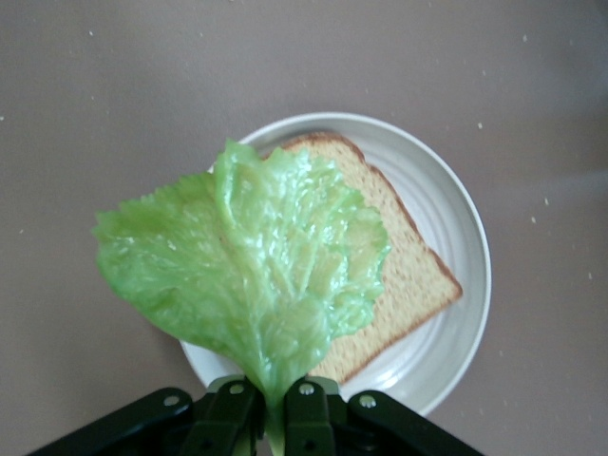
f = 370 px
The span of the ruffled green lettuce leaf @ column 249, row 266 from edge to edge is 7.7 centimeters.
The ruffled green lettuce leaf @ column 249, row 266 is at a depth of 11.7 centimeters.
